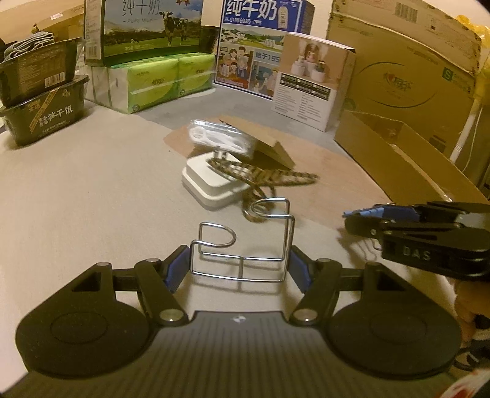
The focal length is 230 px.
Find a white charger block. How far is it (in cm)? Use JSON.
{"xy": [215, 189], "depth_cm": 21.7}
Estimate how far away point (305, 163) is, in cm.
32.3
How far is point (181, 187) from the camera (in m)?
0.248
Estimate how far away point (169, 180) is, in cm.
25.4
